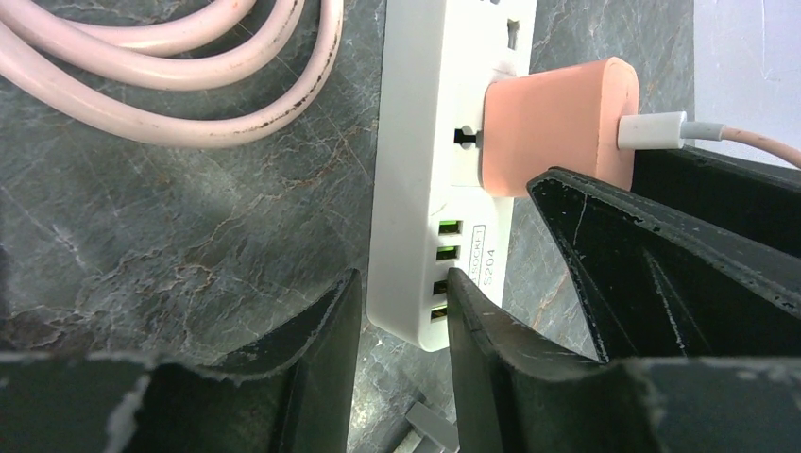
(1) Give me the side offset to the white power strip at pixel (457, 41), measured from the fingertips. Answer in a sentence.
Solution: The left-right offset of the white power strip at pixel (457, 41) with respect to the end effector is 0.018 meters to the right.
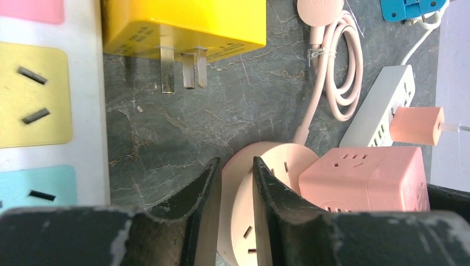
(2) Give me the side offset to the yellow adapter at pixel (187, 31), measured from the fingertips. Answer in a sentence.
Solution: The left-right offset of the yellow adapter at pixel (187, 31) with respect to the end effector is 0.017 meters to the left.
